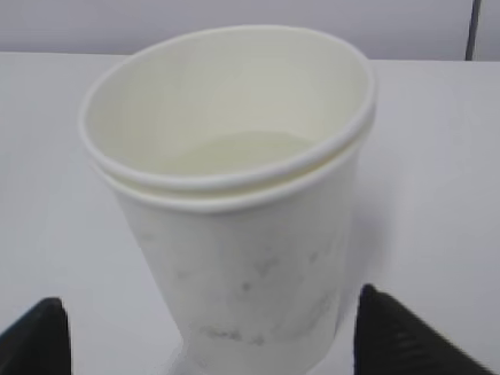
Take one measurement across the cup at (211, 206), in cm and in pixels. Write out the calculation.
Physical size ≈ 9.7 cm
Edges: (188, 344), (242, 27)
Apparent size = sqrt((242 - 188)^2 + (344 - 27)^2) = 322 px
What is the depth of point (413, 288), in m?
0.195
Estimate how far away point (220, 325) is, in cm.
15.1
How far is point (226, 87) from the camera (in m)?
0.176
